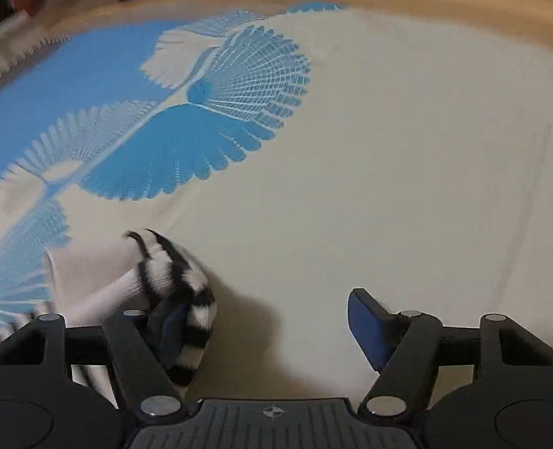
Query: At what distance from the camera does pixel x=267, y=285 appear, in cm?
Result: 19.4 centimeters
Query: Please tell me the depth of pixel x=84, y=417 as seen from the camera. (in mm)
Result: 52 millimeters
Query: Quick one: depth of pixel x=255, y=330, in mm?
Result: 178 millimeters
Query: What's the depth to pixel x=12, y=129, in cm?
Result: 48.6 centimeters
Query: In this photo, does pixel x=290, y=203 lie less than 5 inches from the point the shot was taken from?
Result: no
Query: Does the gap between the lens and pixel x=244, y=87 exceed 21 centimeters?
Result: yes
